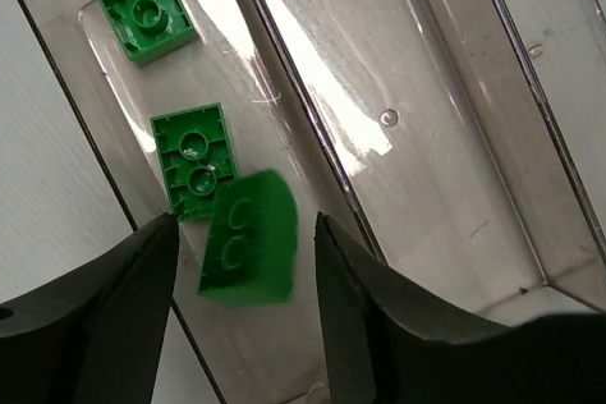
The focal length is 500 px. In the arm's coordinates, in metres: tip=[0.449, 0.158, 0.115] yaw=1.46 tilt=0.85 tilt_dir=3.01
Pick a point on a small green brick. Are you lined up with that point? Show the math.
Small green brick: at (147, 15)
Where the gripper would land, going straight down: (247, 207)
Error right in the image: about -0.044 m
Error up in the image: about 0.082 m
Image right, in the arm's axes = (cos(yaw), sin(yaw)) = (cos(1.46), sin(1.46)) = (0.111, 0.994)
Image up, in the arm's axes = (-sin(yaw), cos(yaw)) = (-0.994, 0.111)
Move = error right * image right + error up * image up = -0.044 * (0.111, 0.994) + 0.082 * (-0.994, 0.111) = (-0.086, -0.035) m
Target = tip + move = (0.449, 0.158) + (-0.086, -0.035) = (0.363, 0.123) m
Distance to move = sqrt((-0.086)^2 + (-0.035)^2) = 0.093 m
Lined up (within 0.02 m)? 0.093 >= 0.02, so no
